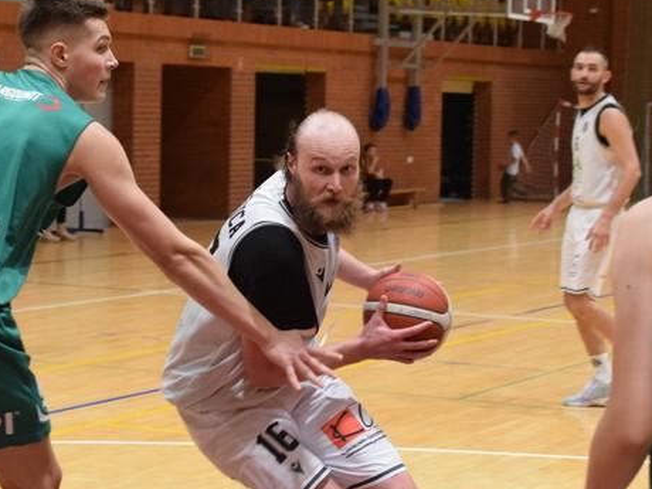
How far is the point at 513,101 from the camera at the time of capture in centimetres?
3250

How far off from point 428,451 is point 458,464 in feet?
1.07

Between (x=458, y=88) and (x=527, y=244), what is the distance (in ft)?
36.2

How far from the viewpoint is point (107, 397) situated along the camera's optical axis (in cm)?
952

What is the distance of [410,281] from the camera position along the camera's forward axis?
175 inches

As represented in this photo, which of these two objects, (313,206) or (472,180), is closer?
(313,206)

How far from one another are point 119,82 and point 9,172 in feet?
61.4

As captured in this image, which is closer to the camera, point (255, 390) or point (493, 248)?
point (255, 390)

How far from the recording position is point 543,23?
104 ft

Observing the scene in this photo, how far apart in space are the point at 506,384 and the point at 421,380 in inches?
21.1

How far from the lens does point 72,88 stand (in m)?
4.33

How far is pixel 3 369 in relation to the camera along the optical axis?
403 cm

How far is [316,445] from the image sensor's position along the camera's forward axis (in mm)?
4520

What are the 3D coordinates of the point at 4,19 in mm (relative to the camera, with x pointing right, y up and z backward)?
(-3864, 2712, -19920)

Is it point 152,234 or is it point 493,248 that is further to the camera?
point 493,248

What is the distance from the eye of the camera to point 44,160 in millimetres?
4077

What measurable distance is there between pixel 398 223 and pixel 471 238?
8.60 ft

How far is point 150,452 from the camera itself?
798 cm

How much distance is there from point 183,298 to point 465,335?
3245mm

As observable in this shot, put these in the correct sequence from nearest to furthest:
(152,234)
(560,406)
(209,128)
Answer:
(152,234), (560,406), (209,128)

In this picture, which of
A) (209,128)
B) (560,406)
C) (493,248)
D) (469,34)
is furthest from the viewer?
(469,34)

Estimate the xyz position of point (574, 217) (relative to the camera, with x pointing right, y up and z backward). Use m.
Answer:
(1.47, 0.16, -9.85)

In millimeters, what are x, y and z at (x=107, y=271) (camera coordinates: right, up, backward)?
(-2225, -274, -16806)
